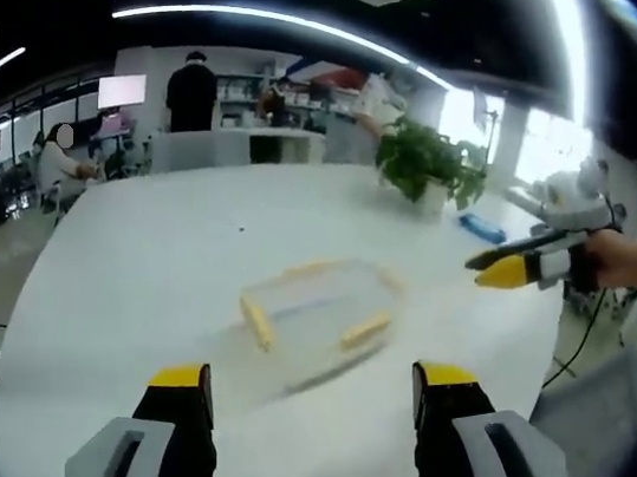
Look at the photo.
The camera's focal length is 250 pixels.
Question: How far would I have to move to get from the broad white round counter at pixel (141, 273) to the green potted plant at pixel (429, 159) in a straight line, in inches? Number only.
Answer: 28.9

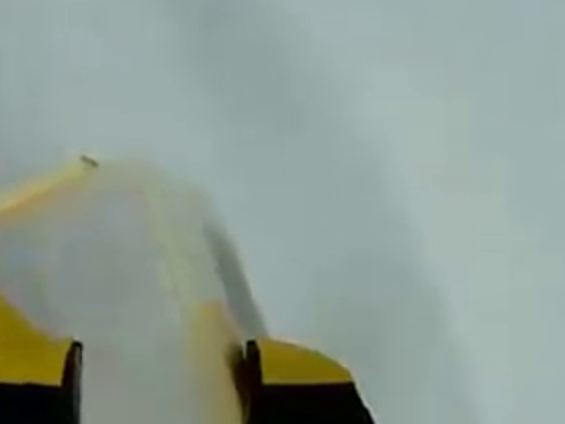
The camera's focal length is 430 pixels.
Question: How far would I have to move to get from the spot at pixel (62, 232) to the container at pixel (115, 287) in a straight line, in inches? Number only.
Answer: 1.8

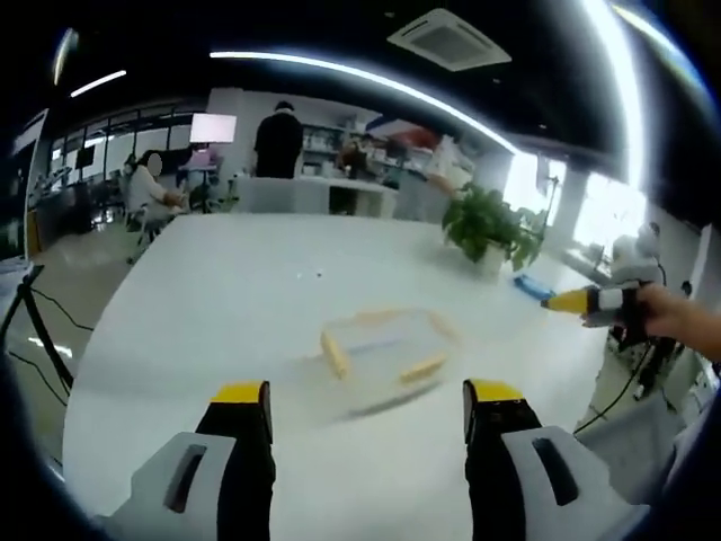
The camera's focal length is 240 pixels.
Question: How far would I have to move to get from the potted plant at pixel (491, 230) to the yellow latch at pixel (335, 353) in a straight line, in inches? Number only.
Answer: 25.2

